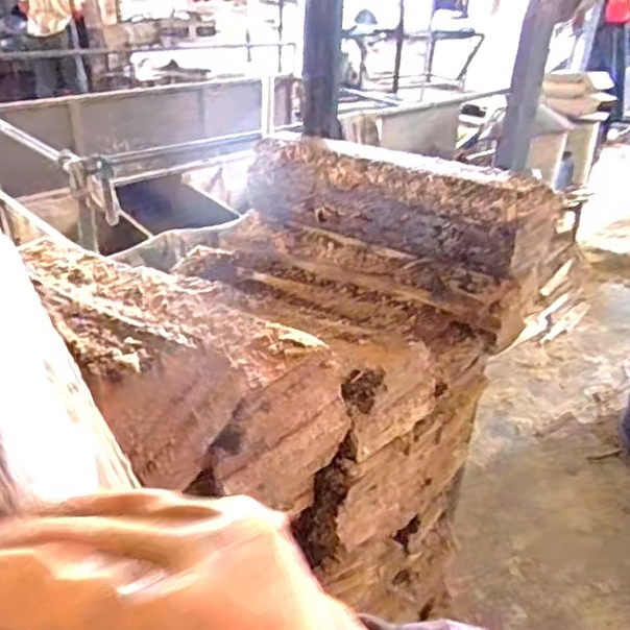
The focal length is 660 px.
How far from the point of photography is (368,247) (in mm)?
1081

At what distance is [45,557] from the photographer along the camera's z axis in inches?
7.32

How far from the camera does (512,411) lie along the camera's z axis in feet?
8.851

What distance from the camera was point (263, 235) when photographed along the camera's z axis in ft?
3.853

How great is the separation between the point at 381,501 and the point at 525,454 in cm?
178.9

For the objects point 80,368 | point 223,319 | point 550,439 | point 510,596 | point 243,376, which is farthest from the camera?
point 550,439

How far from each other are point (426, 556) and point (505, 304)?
0.633 metres

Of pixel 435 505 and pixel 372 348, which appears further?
pixel 435 505

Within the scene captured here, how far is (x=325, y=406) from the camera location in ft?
2.254

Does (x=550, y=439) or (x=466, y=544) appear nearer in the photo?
(x=466, y=544)

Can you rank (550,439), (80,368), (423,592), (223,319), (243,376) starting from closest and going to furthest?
(80,368) < (243,376) < (223,319) < (423,592) < (550,439)

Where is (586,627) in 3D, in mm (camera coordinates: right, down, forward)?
(759, 873, 1833)

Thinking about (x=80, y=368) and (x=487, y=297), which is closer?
(x=80, y=368)

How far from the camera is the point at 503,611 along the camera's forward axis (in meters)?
1.847

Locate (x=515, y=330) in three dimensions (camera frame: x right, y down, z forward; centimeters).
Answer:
(31.3, 2.4, 102.3)

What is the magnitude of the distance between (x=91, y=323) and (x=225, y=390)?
121 millimetres

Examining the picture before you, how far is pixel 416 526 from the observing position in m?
1.266

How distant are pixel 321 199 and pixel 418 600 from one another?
2.643ft

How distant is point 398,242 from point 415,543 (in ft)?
2.087

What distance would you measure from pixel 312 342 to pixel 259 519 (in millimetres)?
408

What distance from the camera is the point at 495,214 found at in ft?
2.891

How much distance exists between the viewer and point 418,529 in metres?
1.294

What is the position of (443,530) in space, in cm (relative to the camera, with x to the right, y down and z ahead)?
(27.0, 45.2, 137.7)
